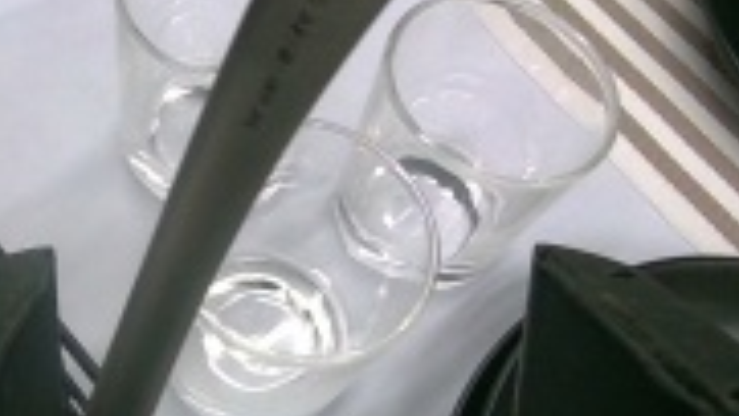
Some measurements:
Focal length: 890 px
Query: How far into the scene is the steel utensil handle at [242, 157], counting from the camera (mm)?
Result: 127
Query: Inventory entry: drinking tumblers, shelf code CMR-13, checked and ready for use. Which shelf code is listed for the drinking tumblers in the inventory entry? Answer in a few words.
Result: Shelf code CMR-13
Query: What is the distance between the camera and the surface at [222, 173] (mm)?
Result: 128
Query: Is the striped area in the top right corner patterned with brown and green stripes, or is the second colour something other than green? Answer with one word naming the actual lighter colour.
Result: White
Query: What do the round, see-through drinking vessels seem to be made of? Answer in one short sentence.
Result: They seem to be made of clear glass.
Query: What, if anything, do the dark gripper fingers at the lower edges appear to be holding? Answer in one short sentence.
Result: The gripper fingers appear to be open, with nothing clearly held between them.
